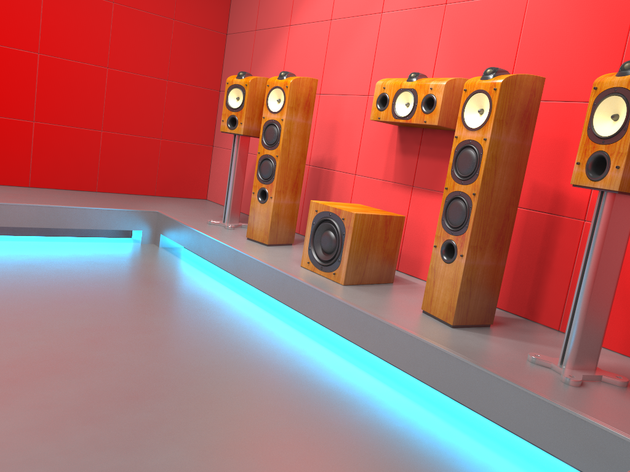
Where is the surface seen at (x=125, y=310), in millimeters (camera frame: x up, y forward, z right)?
(-351, 2559, -890)

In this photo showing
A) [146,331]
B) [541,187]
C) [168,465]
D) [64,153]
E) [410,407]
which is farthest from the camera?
[64,153]

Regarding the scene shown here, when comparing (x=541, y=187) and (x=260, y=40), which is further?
(x=260, y=40)

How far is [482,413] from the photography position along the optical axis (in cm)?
181

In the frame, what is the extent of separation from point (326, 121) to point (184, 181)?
1.76 meters

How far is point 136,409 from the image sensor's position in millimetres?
1701

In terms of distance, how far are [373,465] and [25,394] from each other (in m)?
1.09

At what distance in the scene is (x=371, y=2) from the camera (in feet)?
11.2

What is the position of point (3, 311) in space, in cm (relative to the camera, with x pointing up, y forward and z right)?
(-32, 232, -132)

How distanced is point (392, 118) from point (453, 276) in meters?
1.08

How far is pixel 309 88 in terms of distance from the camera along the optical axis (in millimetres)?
3285

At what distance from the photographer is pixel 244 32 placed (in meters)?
4.64

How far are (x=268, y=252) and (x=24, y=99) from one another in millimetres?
2366

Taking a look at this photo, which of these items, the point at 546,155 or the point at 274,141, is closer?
the point at 546,155

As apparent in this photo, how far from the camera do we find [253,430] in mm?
1686

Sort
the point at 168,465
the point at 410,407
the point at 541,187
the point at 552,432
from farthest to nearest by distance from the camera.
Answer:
the point at 541,187 → the point at 410,407 → the point at 552,432 → the point at 168,465

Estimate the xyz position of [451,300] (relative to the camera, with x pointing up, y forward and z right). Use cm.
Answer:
(-26, 222, 56)

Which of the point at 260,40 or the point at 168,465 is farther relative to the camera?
the point at 260,40

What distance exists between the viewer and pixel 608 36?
7.49 feet

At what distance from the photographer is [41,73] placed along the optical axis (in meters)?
4.07

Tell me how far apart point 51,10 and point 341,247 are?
3.02m

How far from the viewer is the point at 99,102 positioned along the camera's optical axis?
172 inches

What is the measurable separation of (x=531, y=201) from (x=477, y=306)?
63 cm
